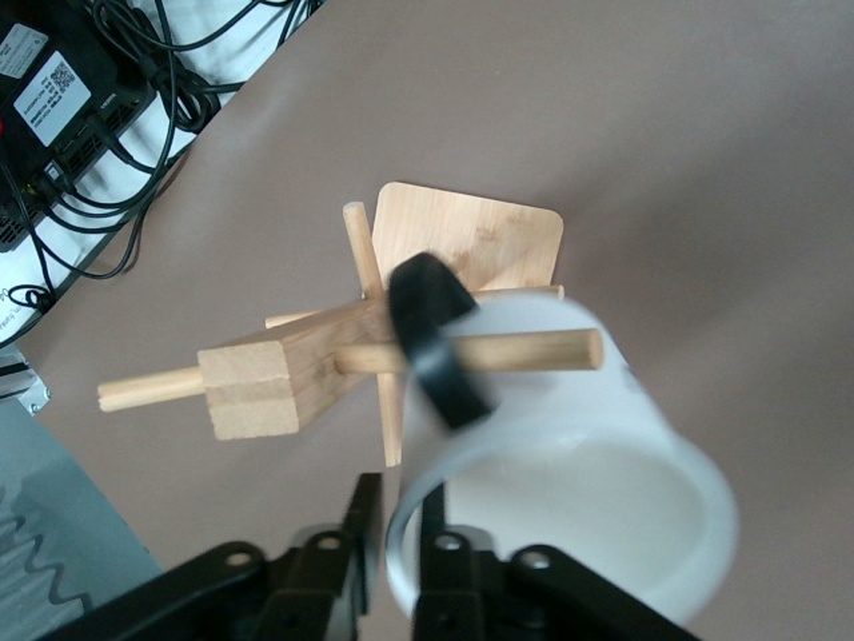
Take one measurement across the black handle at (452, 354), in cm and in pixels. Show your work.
Physical size ≈ 4.8 cm
Edges: (406, 261), (484, 417)
Size in the image = √((484 - 406)² + (417 - 261)²) = 174 px
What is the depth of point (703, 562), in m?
0.157
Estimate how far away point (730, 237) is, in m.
0.408
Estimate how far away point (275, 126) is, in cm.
46.6
